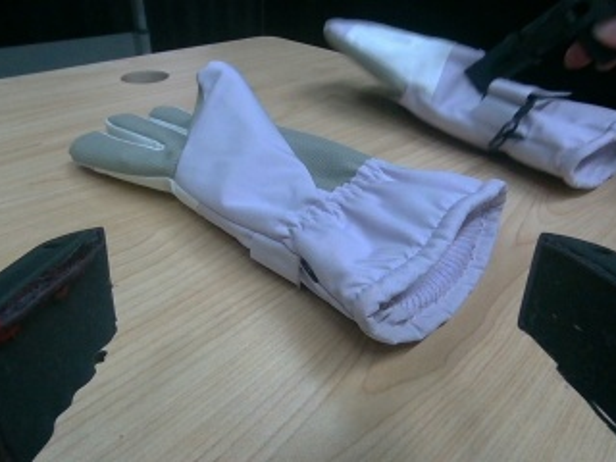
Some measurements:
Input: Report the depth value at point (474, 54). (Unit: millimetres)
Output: Close to 324 mm.
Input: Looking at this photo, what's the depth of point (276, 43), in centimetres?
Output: Close to 58.5 cm.
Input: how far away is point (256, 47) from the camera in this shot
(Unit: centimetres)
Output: Its depth is about 56.5 cm.
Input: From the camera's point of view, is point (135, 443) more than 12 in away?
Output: no
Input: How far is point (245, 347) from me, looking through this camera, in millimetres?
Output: Close to 159 mm.
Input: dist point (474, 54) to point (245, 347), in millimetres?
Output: It's about 285 mm.
